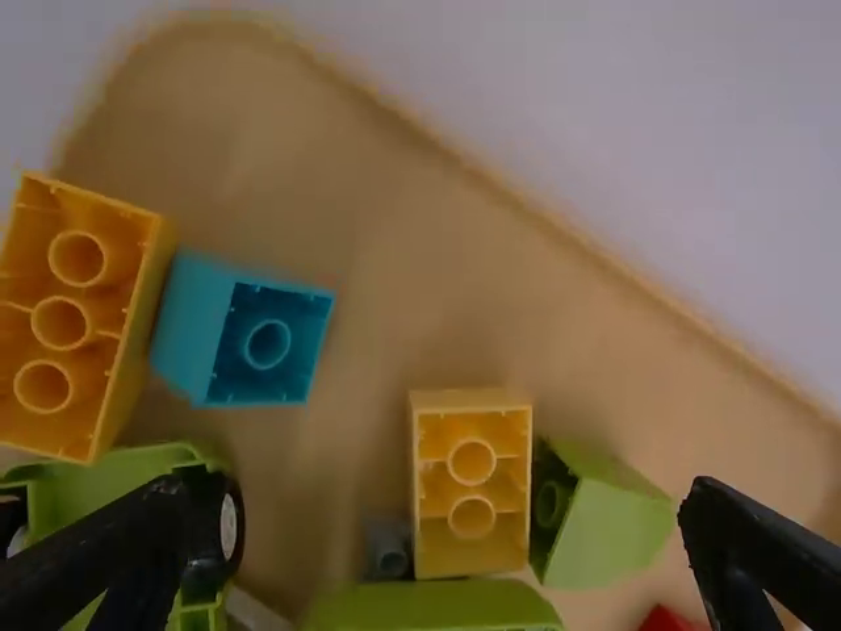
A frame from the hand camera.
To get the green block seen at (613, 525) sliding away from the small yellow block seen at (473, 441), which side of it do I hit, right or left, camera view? left
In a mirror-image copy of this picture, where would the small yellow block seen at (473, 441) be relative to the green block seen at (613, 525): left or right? right
